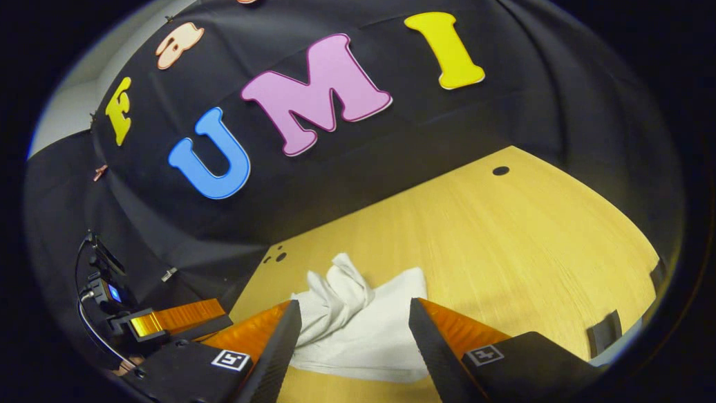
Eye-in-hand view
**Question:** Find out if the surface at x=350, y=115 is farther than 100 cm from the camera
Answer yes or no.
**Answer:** No.

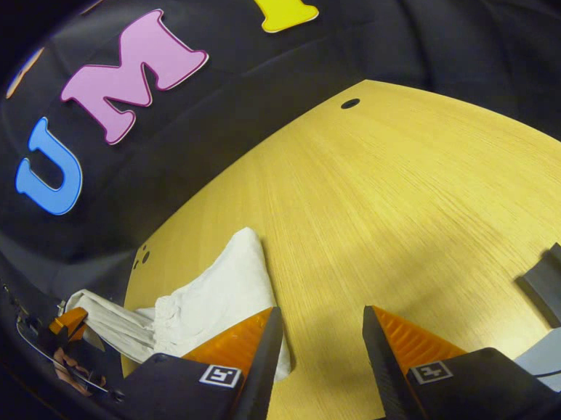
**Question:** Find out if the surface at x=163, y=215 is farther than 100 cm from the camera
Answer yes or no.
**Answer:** No.

